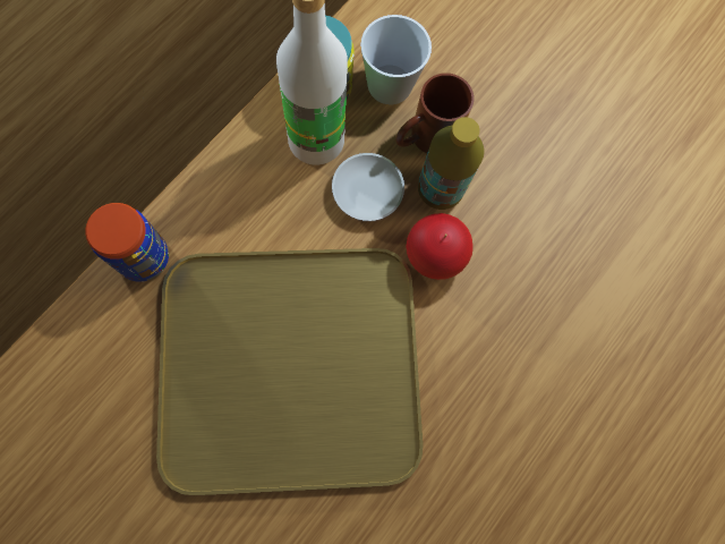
Identify whichever of the jar at (127, 241) and the cup at (394, 56) lies farther from the camera. cup
Find the distance between the tray at (288, 372) and the camera. Measure in centimetres. No need to be exact. 78
If you measured straight from the cup at (394, 56) to the jar at (127, 241) with a ruler, what would you get? Measure in centimetres. No need to be exact. 44
distance from camera to the mug at (442, 103)? Measure in centimetres. No need to be exact. 85
depth from camera for pixel (214, 313)
Measure in centimetres. No need to be exact. 80
What is the direct line distance between the mug at (442, 103) and pixel (402, 78)? Measure in centimetres. No need to be exact. 8
From where this photo was taken, how far away is pixel (402, 78)? Measure in centimetres. No need to be exact. 80
the depth at pixel (393, 504)? Measure in centimetres. No need to be exact. 75
